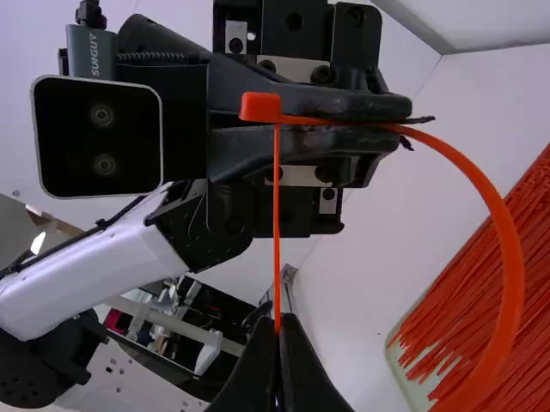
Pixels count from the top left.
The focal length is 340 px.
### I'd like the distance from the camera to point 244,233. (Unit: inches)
5.7 in

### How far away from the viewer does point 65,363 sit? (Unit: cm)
31.5 cm

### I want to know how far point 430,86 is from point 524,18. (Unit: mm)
229 mm

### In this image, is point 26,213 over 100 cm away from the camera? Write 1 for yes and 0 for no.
1

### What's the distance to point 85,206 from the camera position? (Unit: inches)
30.8 in

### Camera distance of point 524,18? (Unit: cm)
51.0 cm

